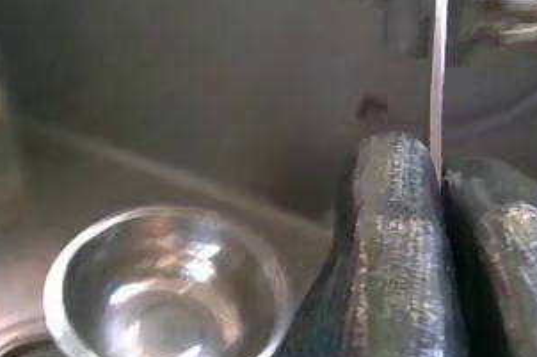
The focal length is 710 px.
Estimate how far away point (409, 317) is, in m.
0.060
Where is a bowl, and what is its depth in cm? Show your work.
Pixel: (166, 302)
Endpoints: (45, 301), (290, 301)
Span in the image = 290 - 45 = 245 px
Physical span ≈ 14.8 cm
Distance from the camera = focal length × physical span / span in the image = 710 × 14.8 / 245 = 42.9 cm
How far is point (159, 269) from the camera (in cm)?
48.3
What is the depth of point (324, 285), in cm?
6.6
